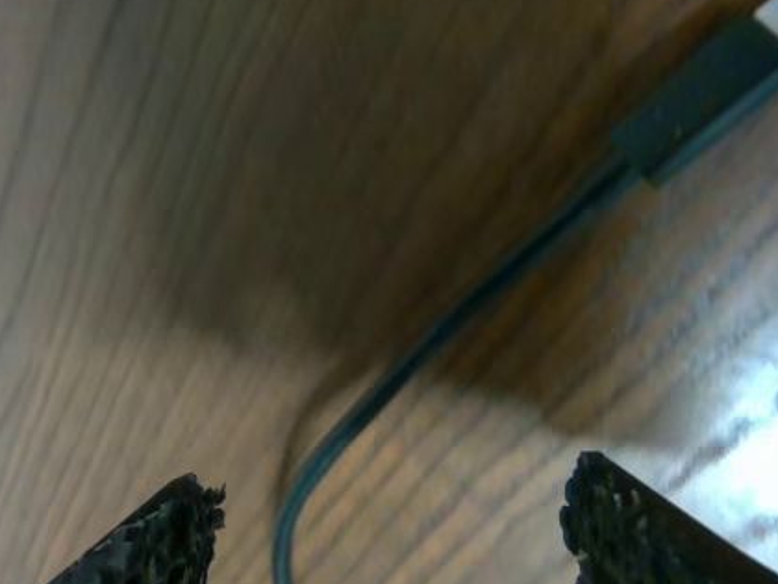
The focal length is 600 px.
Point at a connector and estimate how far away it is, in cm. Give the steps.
Pixel: (747, 63)
Endpoints: (702, 48), (755, 108)
Apparent span = √((755 − 702)² + (108 − 48)²) = 80 px
Actual span ≈ 1.1 cm
Depth = focal length × actual span ÷ apparent span = 600 × 1.1 ÷ 80 = 8.2 cm
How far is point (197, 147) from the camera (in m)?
0.117
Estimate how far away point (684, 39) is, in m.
0.086
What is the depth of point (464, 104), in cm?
9.8
